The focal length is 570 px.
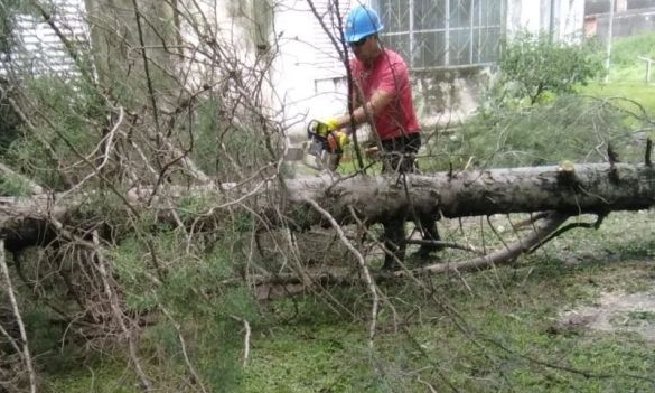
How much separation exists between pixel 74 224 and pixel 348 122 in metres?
1.65

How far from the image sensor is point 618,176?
12.3 feet

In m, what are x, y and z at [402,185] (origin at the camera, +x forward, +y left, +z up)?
(3.30, -0.43, 0.06)

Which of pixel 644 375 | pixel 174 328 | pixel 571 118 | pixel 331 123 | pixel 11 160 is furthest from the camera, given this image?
pixel 571 118

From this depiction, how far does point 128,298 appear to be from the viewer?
1.98 m

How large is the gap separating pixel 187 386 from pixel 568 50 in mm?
7721

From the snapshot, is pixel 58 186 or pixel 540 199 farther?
pixel 540 199

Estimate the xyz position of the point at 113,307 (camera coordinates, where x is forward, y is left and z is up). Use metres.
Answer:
(2.15, 0.82, -0.43)

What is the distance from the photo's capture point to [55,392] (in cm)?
252

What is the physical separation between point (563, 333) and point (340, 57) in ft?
5.62

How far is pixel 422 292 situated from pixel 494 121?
10.5 feet

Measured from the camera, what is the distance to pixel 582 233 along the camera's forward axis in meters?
4.40

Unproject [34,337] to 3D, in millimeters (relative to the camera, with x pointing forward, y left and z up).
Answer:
(2829, 1491, -717)

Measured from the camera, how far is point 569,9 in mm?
13802

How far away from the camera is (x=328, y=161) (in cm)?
351

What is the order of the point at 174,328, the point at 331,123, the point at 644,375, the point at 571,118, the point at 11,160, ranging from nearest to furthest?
the point at 174,328, the point at 644,375, the point at 11,160, the point at 331,123, the point at 571,118

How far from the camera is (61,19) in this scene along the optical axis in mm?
2967

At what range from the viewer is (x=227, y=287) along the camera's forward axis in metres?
2.28

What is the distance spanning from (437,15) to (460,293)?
7602 millimetres

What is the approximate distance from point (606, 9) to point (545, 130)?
67.6 feet

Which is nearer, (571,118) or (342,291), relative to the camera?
(342,291)

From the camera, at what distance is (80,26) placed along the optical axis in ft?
10.3

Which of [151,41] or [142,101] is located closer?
[142,101]
